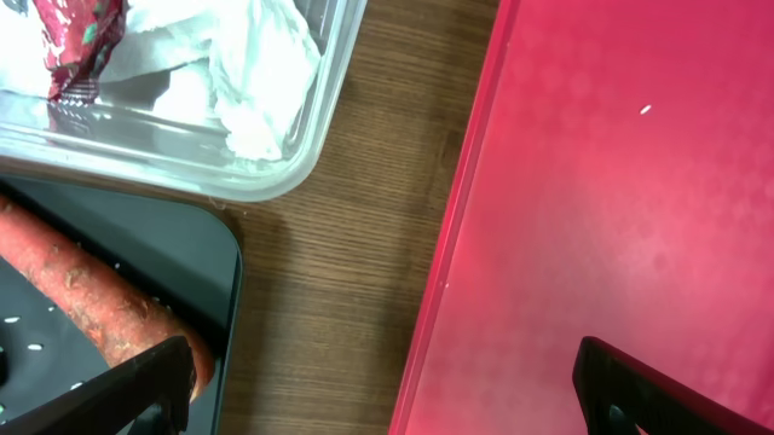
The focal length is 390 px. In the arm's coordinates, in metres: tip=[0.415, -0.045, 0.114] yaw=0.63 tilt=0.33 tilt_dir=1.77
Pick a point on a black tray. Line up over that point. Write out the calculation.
Black tray: at (167, 243)
Spot straight below the gripper: (353, 244)
Error right in the image ≈ -0.096 m
Error up in the image ≈ 0.003 m
Image right, in the arm's axes = (cos(yaw), sin(yaw)) = (cos(0.63), sin(0.63)) = (0.808, 0.589)
Image up, in the arm's axes = (-sin(yaw), cos(yaw)) = (-0.589, 0.808)
Move = error right · image right + error up · image up = -0.096 · (0.808, 0.589) + 0.003 · (-0.589, 0.808) = (-0.079, -0.054) m
Target = tip + move = (0.415, -0.045) + (-0.079, -0.054) = (0.336, -0.099) m
Distance to move = √((-0.079)² + (-0.054)²) = 0.096 m
Lined up to begin with (within 0.02 m)? 0.096 ≥ 0.02, so no
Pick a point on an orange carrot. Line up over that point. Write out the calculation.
Orange carrot: at (122, 319)
Spot straight below the gripper: (353, 244)
Error right in the image ≈ -0.106 m
Error up in the image ≈ -0.027 m
Image right, in the arm's axes = (cos(yaw), sin(yaw)) = (cos(0.63), sin(0.63)) = (0.808, 0.589)
Image up, in the arm's axes = (-sin(yaw), cos(yaw)) = (-0.589, 0.808)
Move = error right · image right + error up · image up = -0.106 · (0.808, 0.589) + (-0.027) · (-0.589, 0.808) = (-0.070, -0.084) m
Target = tip + move = (0.415, -0.045) + (-0.070, -0.084) = (0.345, -0.129) m
Distance to move = √((-0.070)² + (-0.084)²) = 0.109 m
Lined up to begin with (within 0.02 m)? 0.109 ≥ 0.02, so no
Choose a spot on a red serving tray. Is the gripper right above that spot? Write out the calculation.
Red serving tray: at (606, 242)
Spot straight below the gripper: (353, 244)
Error right in the image ≈ 0.155 m
Error up in the image ≈ -0.002 m
Image right, in the arm's axes = (cos(yaw), sin(yaw)) = (cos(0.63), sin(0.63)) = (0.808, 0.589)
Image up, in the arm's axes = (-sin(yaw), cos(yaw)) = (-0.589, 0.808)
Move = error right · image right + error up · image up = 0.155 · (0.808, 0.589) + (-0.002) · (-0.589, 0.808) = (0.126, 0.090) m
Target = tip + move = (0.415, -0.045) + (0.126, 0.090) = (0.541, 0.045) m
Distance to move = √(0.126² + 0.090²) = 0.155 m
Lined up (within 0.02 m)? 0.155 ≥ 0.02, so no
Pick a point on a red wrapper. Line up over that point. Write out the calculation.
Red wrapper: at (81, 22)
Spot straight below the gripper: (353, 244)
Error right in the image ≈ -0.103 m
Error up in the image ≈ 0.096 m
Image right, in the arm's axes = (cos(yaw), sin(yaw)) = (cos(0.63), sin(0.63)) = (0.808, 0.589)
Image up, in the arm's axes = (-sin(yaw), cos(yaw)) = (-0.589, 0.808)
Move = error right · image right + error up · image up = -0.103 · (0.808, 0.589) + 0.096 · (-0.589, 0.808) = (-0.140, 0.017) m
Target = tip + move = (0.415, -0.045) + (-0.140, 0.017) = (0.275, -0.028) m
Distance to move = √((-0.140)² + 0.017²) = 0.141 m
Lined up to begin with (within 0.02 m)? 0.141 ≥ 0.02, so no
